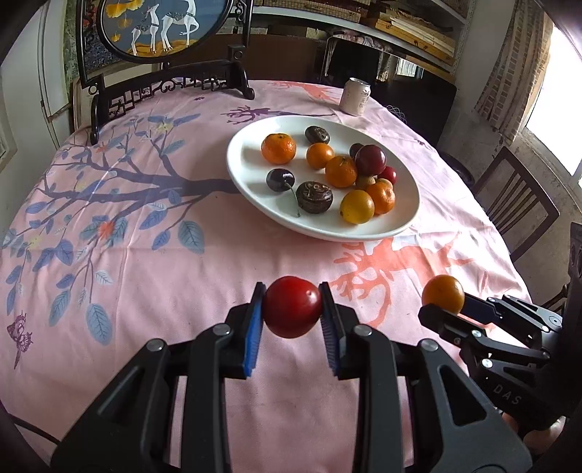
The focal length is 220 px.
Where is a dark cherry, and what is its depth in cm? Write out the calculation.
Position in the image: (279, 179)
Opposite edges: (266, 180), (294, 180)
Size in the image = 294 - 266 = 28 px
Actual size ~ 3.2 cm
Depth = focal length * actual size / size in the image = 220 * 3.2 / 28 = 25.1 cm
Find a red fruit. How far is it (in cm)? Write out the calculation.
Position in the image: (291, 301)
Opposite edges: (263, 298), (318, 317)
Size in the image = sqrt((318 - 263)**2 + (317 - 298)**2) = 58 px
Actual size ~ 2.9 cm
Depth = focal length * actual size / size in the image = 220 * 2.9 / 58 = 11.0 cm
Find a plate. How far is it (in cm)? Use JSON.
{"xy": [247, 165], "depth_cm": 26.8}
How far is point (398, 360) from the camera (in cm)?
6.6
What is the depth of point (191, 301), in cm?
16.7
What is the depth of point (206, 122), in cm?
34.3
